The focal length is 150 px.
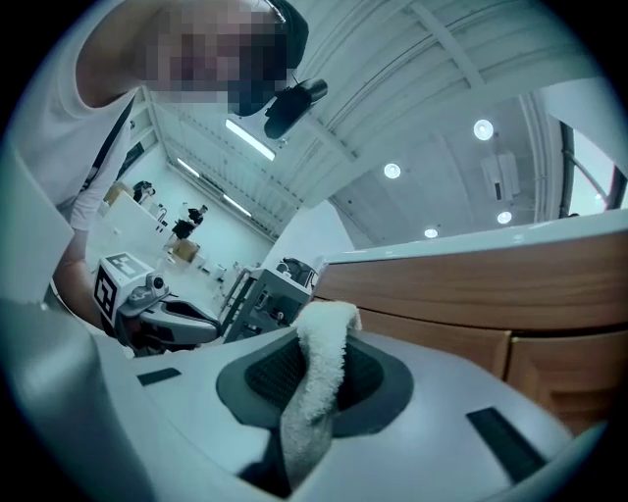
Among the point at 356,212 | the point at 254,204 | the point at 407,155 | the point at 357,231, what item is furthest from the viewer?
the point at 357,231

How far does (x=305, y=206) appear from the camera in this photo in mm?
3600

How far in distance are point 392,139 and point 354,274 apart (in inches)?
86.18

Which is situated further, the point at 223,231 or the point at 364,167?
the point at 223,231

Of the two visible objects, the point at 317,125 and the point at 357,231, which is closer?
the point at 317,125

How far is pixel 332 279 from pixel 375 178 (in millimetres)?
6260

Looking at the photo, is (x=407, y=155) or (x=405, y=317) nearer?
(x=405, y=317)

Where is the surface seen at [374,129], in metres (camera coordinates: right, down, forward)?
(0.808, -1.747, 1.691)

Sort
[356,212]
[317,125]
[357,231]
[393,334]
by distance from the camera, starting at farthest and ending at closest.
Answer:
[357,231], [356,212], [317,125], [393,334]

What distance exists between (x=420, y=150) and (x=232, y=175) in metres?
5.98

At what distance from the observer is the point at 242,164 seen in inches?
125.53

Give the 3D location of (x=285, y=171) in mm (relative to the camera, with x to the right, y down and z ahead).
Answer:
(-757, -1894, 3173)

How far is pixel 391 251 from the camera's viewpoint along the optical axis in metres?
0.20

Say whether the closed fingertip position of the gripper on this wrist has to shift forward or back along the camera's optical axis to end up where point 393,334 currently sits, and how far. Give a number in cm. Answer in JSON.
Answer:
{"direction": "forward", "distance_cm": 2.8}

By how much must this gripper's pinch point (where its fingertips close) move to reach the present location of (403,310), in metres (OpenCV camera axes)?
(0.100, 0.010, 0.035)

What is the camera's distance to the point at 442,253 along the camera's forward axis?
0.14 metres

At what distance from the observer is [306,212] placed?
3.56 m

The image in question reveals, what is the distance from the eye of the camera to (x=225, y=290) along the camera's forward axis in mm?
2672

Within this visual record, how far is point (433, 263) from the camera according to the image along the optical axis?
0.14 metres

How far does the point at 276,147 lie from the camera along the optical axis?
8.661 feet

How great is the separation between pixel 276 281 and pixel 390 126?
2.33 metres

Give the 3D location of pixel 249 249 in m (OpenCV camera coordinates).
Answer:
(-2.803, -0.112, 5.832)

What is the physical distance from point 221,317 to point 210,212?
5.24 meters

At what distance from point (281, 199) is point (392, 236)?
6.42m

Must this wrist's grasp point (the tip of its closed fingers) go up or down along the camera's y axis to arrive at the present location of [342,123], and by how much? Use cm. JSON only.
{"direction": "up", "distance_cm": 197.2}

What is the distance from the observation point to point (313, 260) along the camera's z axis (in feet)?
14.04

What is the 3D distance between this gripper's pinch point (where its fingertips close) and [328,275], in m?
0.19
